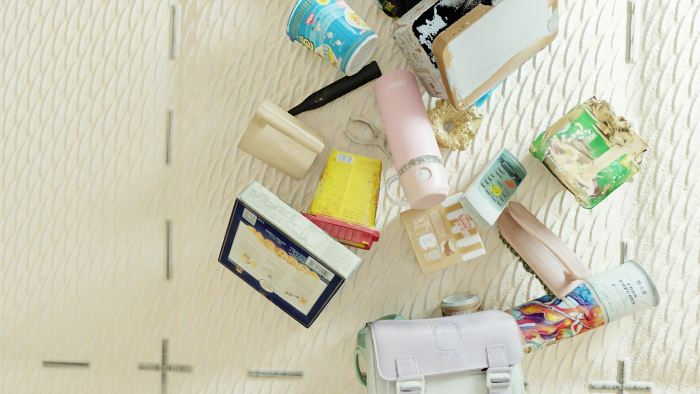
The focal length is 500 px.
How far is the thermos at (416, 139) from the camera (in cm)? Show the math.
Edges: (402, 69), (419, 209)
True size across the view ≈ 19.9 cm
Size in the image = √((419 − 402)² + (209 − 69)²) = 141 px
Distance = focal length × true size / size in the image = 500 × 19.9 / 141 = 70.6 cm
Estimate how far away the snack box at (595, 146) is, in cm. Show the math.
Edges: (561, 117), (624, 182)
True size across the view ≈ 12.7 cm
Size in the image = √((624 − 561)² + (182 − 117)²) = 91 px
Distance = focal length × true size / size in the image = 500 × 12.7 / 91 = 69.8 cm
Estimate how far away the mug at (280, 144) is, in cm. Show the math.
Edges: (253, 115), (321, 152)
True size across the view ≈ 11.2 cm
Size in the image = √((321 − 253)² + (152 − 115)²) = 77 px
Distance = focal length × true size / size in the image = 500 × 11.2 / 77 = 72.7 cm
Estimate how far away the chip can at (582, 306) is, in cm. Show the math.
Edges: (520, 333), (652, 280)
True size across the view ≈ 20.6 cm
Size in the image = √((652 − 520)² + (333 − 280)²) = 142 px
Distance = focal length × true size / size in the image = 500 × 20.6 / 142 = 72.5 cm
